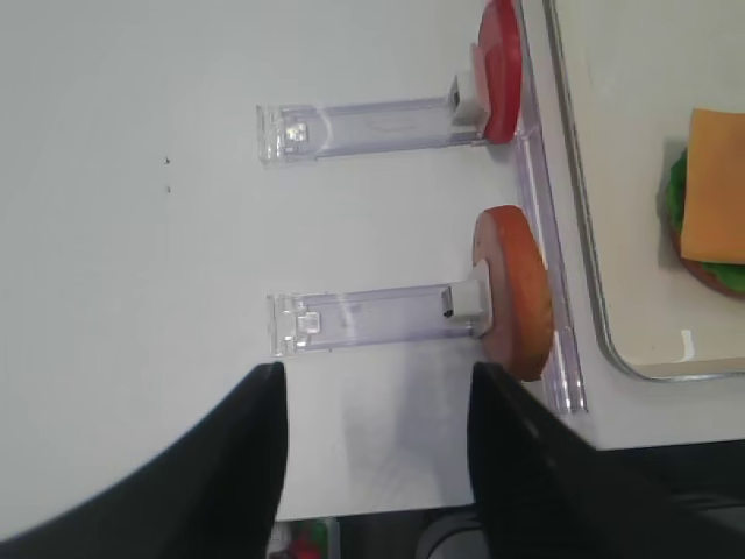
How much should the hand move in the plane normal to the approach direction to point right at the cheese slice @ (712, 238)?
Right: 7.4 in and down: 1.5 in.
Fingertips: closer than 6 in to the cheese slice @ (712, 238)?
No.
